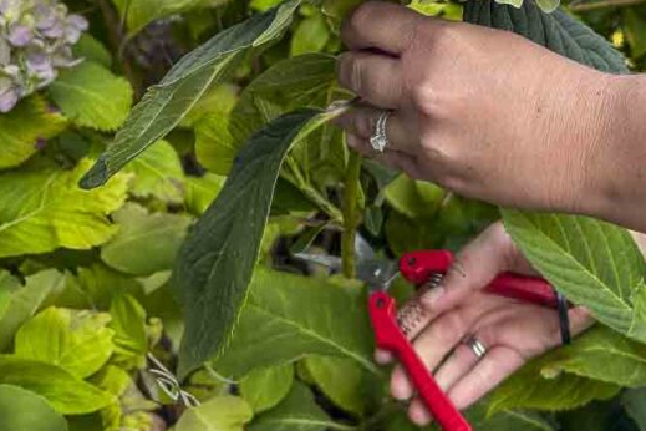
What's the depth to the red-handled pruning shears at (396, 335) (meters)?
0.676 meters
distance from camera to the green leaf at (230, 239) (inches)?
22.8 inches
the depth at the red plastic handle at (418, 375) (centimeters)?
66.2 centimeters
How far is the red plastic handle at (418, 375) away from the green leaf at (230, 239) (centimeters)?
13.7 centimeters
